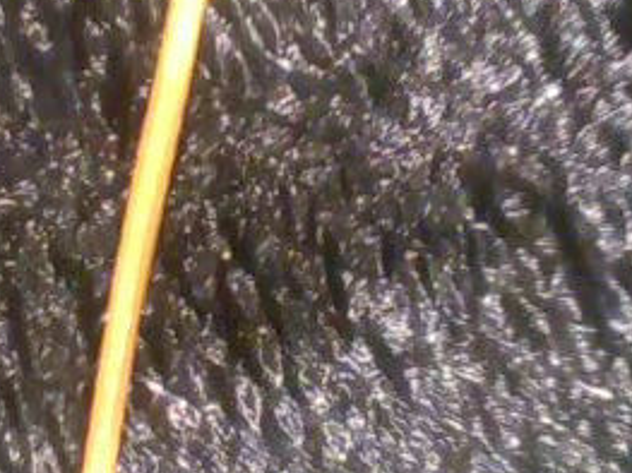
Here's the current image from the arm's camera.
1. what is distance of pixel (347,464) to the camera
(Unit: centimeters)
27.1
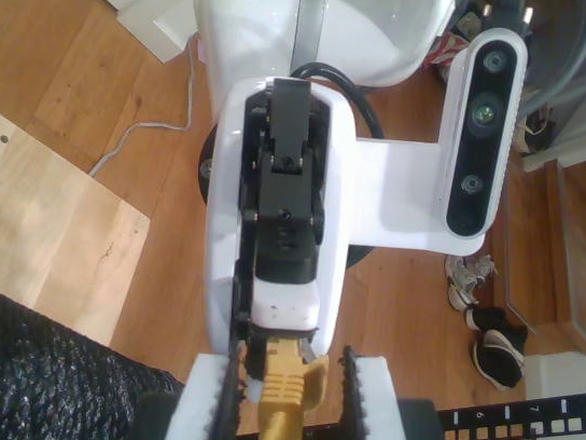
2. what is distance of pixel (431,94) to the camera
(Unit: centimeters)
324.4
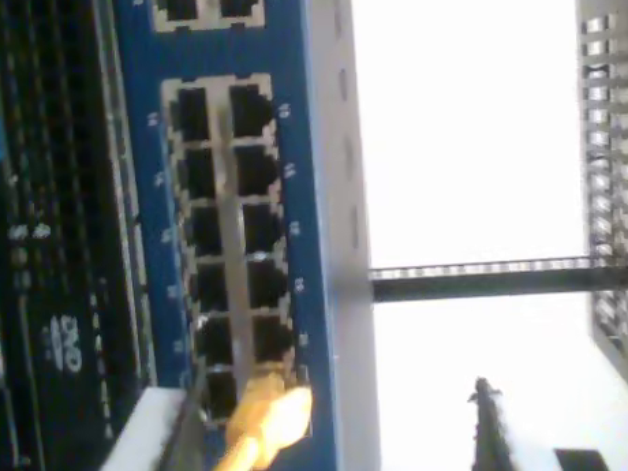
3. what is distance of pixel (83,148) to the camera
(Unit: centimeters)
19.0
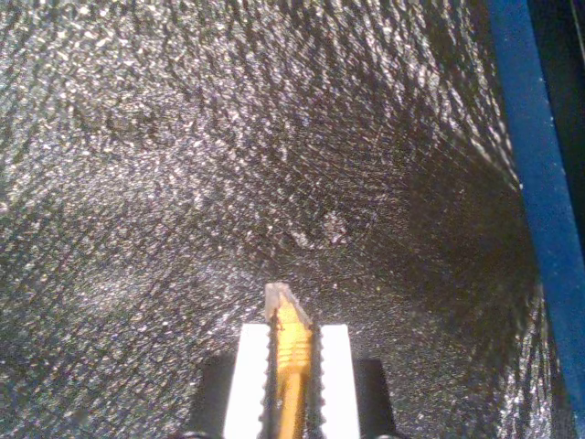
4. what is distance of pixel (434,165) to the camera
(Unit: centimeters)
37.0
